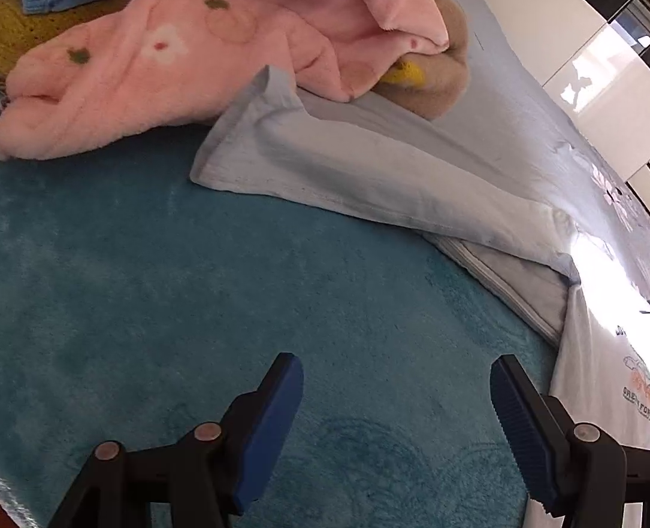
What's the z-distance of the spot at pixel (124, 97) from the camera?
about 0.157 m
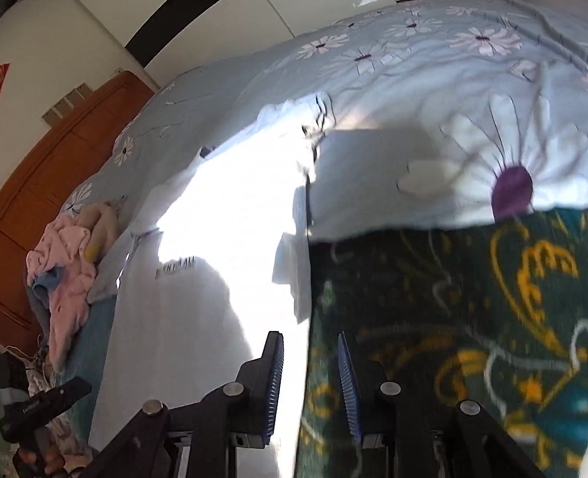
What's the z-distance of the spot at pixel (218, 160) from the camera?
about 0.358 m
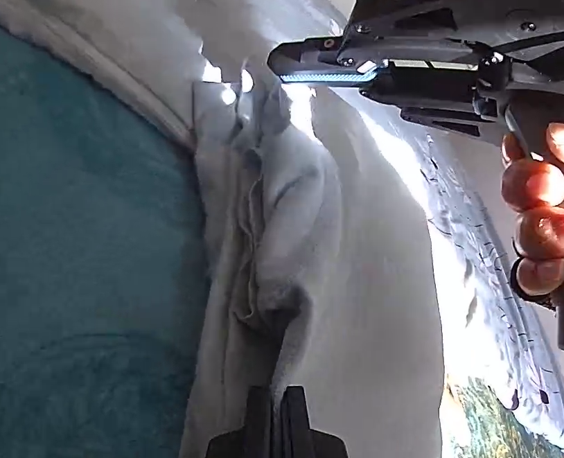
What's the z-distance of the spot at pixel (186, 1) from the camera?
about 0.317 m
